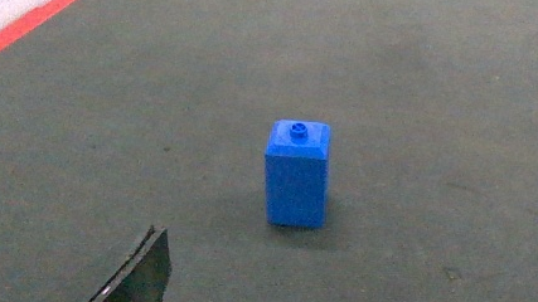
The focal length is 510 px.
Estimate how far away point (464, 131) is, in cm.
53.2
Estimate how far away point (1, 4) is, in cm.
74.0
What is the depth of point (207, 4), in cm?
86.2
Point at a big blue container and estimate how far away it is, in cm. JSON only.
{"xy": [297, 150], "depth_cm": 36.5}
